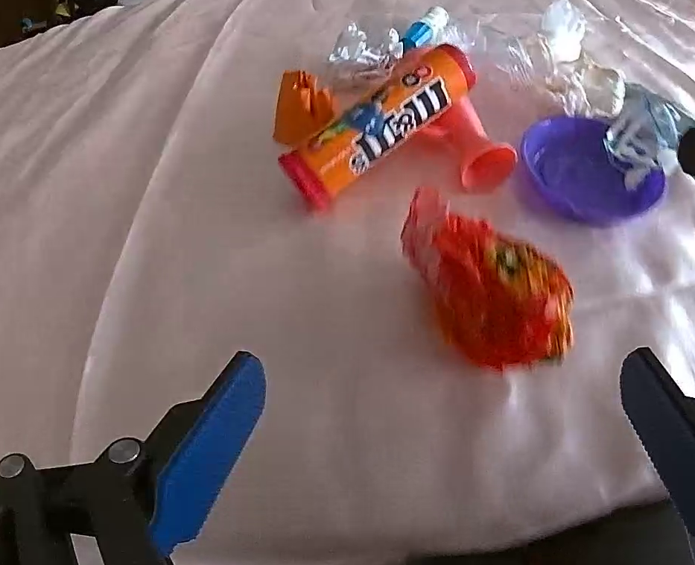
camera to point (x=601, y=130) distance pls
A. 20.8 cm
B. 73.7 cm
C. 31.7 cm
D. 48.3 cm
A.
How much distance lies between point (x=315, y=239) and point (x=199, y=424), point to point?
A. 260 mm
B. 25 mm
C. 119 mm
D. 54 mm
C.
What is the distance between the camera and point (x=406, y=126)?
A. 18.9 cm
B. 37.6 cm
A.
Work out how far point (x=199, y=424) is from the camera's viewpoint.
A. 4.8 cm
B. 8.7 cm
B.
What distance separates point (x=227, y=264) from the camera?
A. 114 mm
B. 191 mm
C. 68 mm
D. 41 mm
B.
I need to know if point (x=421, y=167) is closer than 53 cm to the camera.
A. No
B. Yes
B.
